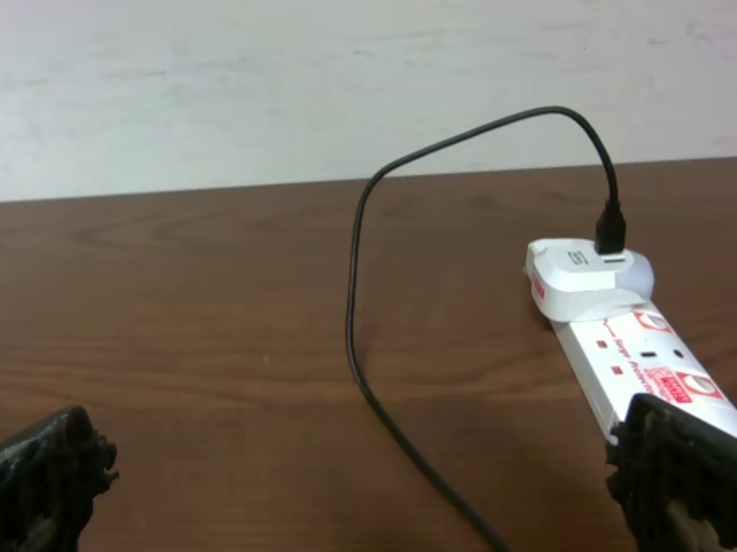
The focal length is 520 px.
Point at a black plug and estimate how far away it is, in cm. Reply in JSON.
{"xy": [610, 230], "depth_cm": 32.6}
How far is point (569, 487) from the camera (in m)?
0.257
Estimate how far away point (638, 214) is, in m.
0.481
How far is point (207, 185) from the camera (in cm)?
62.5
